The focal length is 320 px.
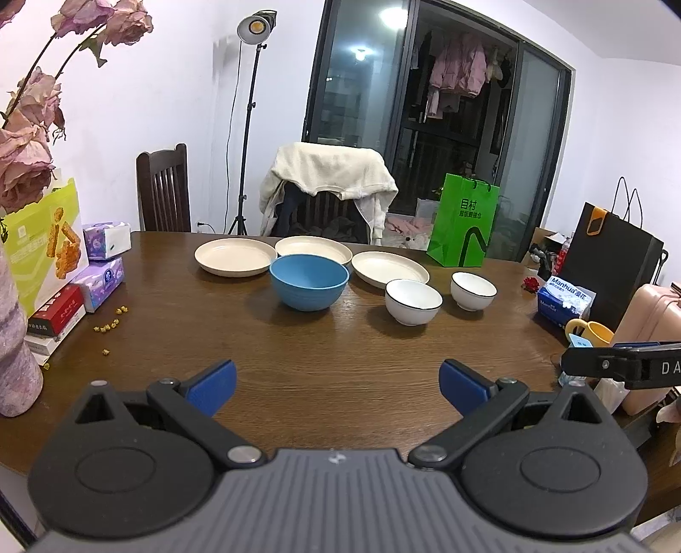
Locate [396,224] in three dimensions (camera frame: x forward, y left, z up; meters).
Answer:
(3.713, -0.693, 0.709)

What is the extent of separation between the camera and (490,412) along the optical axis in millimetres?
74

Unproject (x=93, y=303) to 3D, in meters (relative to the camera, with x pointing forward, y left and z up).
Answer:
(0.454, 0.447, -0.034)

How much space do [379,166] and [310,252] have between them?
37.54 inches

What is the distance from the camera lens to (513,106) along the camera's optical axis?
2113mm

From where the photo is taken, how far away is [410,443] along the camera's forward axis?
1.187ft

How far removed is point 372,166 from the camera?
1.567m

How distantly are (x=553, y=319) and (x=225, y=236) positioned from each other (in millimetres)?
944

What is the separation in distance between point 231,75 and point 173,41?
0.926 metres

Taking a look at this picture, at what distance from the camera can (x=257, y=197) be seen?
1.961m

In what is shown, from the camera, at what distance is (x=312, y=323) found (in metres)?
0.567

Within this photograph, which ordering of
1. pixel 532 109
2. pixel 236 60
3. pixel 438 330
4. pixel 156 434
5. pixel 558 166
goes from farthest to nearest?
1. pixel 558 166
2. pixel 532 109
3. pixel 236 60
4. pixel 438 330
5. pixel 156 434

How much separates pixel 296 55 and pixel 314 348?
1987 millimetres

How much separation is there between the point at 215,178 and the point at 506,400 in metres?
2.097

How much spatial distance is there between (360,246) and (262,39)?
1364 mm

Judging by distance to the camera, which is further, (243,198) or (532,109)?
(532,109)

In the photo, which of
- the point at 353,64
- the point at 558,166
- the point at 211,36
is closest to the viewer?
the point at 211,36

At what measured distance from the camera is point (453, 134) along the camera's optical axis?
3.693m

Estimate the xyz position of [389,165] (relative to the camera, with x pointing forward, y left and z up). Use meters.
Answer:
(2.249, -0.381, 0.887)

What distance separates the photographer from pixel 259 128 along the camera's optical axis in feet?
5.926

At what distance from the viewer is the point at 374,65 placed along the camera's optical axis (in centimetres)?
190.3

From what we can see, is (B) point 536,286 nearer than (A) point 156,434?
No

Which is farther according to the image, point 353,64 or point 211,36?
point 353,64
